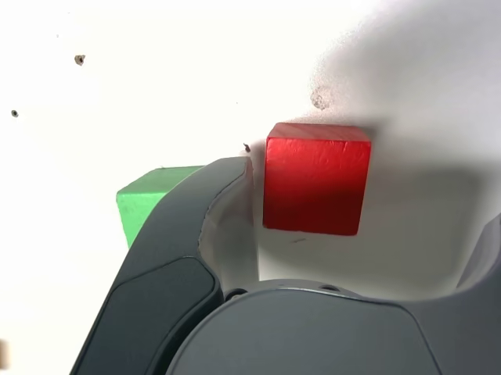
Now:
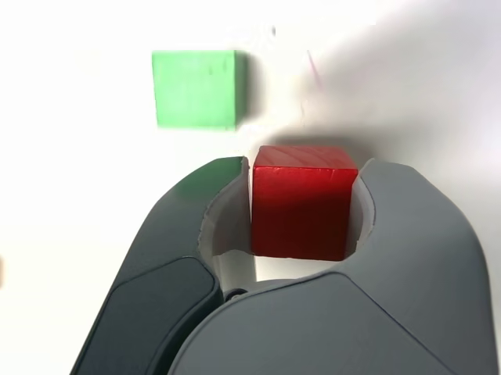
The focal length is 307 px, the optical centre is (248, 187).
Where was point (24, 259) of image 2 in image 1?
[25, 345]
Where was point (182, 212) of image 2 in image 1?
on the gripper
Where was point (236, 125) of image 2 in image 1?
hidden
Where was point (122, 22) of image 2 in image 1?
[98, 142]
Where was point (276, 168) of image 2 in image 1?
moved
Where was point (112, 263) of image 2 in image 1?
hidden
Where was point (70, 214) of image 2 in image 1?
[65, 307]
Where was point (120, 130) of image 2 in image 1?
[104, 237]
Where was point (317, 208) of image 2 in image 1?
moved
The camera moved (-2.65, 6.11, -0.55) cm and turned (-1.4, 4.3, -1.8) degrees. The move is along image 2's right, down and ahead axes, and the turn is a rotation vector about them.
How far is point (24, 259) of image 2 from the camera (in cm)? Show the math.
Same point in image 1: (25, 345)
Lens distortion: small
Without the rotation = (25, 345) rotated by (1.4, -4.3, 1.8) degrees = (-14, 337)
Shift in y = 337 − 259 = 78 px
Pixels from centre = 337 − 187 = 150 px
Depth = (focal length × move down − pixels from centre × move ahead) / shift = (307 × 6.11 − 150 × (-0.55)) / 78 = (1875.77 − (-82.5)) / 78 = 1958.27 / 78 = 25.1 cm
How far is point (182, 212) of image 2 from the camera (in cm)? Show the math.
Same point in image 1: it moves with the camera, so can't triangulate
Estimated depth ≈ 9.0 cm
